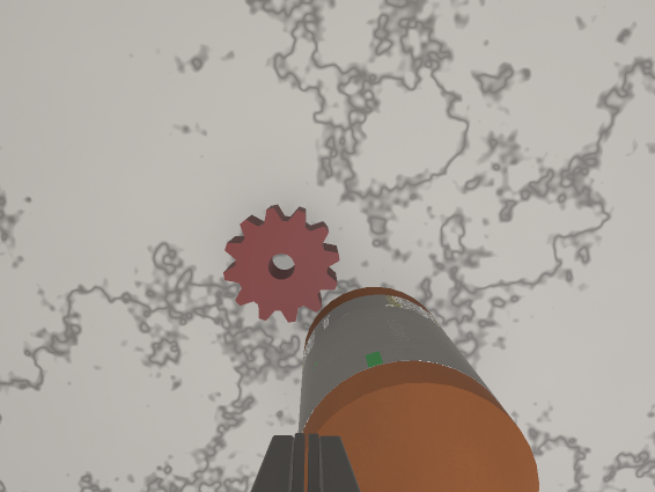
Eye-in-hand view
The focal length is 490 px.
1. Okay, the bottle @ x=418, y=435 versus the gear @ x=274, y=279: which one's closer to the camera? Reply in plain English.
The bottle is the nearer one.
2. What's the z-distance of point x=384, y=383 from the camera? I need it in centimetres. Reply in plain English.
About 13.5 cm from the camera.
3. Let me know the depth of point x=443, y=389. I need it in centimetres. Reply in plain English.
Around 13.2 cm.
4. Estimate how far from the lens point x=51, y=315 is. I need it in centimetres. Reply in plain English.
I'd say 23.8 cm.
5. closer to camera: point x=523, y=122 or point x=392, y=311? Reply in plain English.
I'd say point x=392, y=311.
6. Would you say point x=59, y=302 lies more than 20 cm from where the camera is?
yes
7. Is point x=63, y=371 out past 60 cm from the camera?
no
